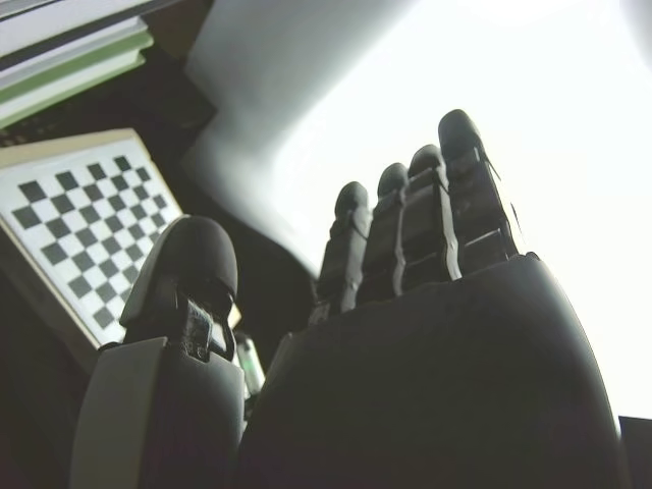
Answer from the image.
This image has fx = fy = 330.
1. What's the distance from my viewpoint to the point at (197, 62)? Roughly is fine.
Approx. 0.46 meters.
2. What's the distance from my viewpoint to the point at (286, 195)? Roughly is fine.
Approx. 0.57 meters.
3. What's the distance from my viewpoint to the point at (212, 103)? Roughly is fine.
Approx. 0.49 meters.
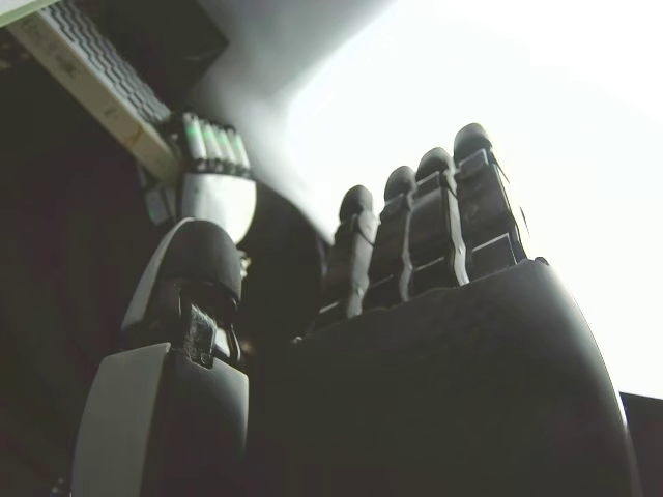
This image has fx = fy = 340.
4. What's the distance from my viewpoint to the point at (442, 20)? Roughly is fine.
Approx. 0.33 meters.
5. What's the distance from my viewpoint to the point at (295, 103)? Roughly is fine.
Approx. 0.47 meters.
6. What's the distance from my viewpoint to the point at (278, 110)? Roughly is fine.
Approx. 0.50 meters.
